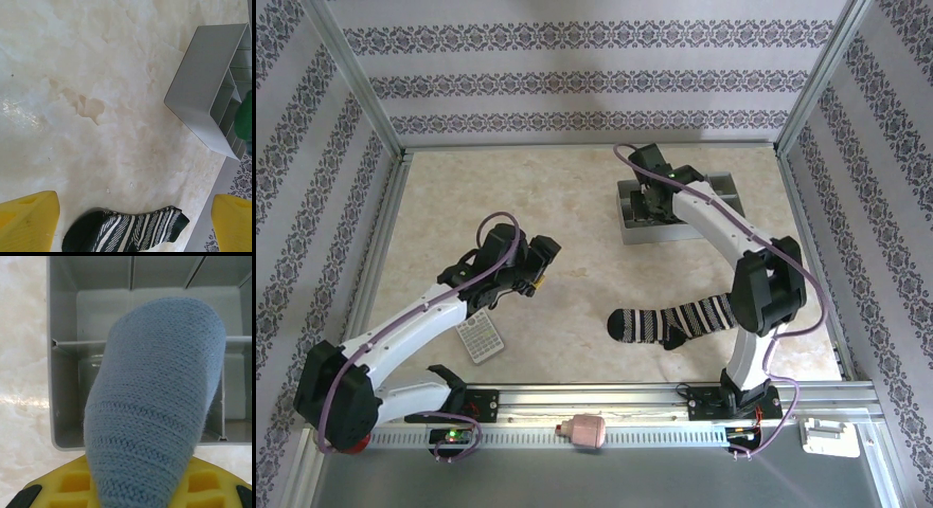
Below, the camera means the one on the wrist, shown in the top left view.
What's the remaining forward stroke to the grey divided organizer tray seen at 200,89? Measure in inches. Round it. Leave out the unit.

9

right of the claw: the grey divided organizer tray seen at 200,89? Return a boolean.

True

